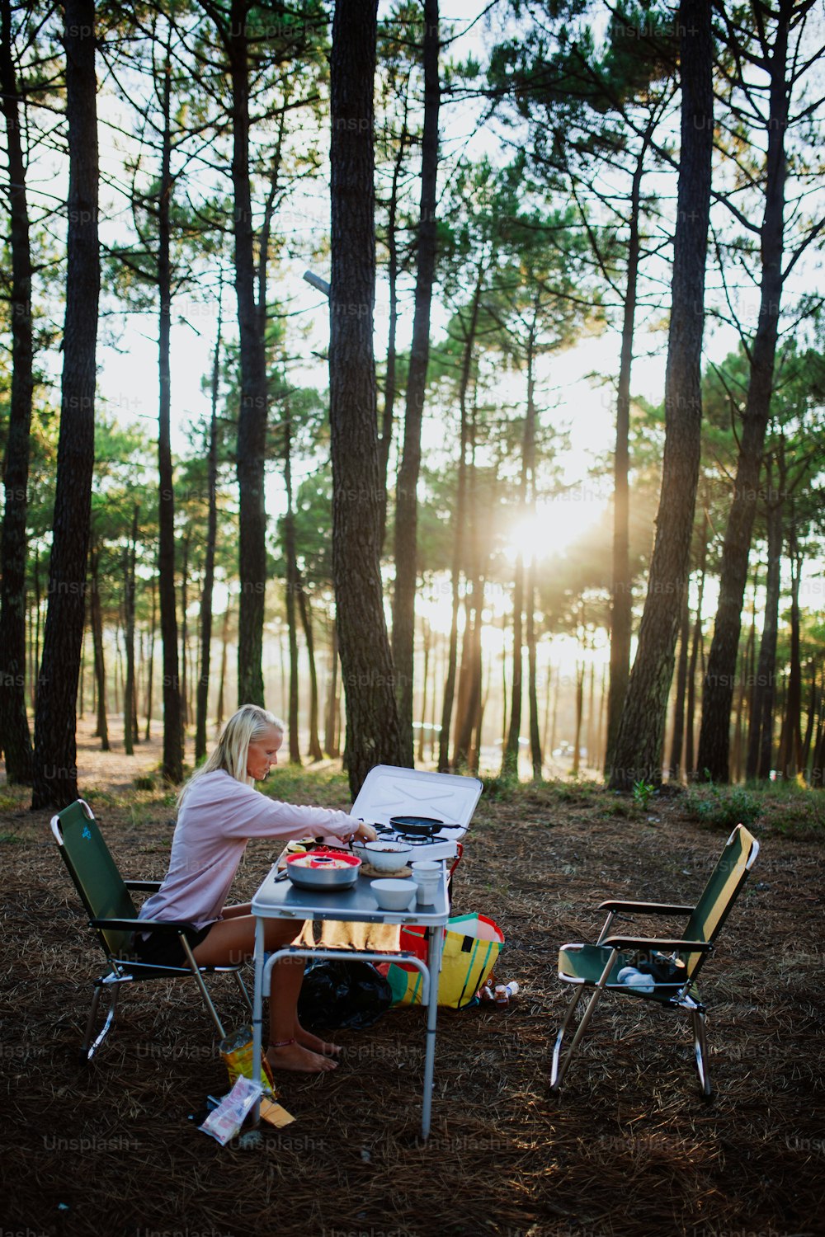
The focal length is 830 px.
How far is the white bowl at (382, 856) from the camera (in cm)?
288.7
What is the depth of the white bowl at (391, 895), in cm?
254.1
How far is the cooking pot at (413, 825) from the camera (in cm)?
332.0
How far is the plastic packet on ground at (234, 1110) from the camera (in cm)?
262.9
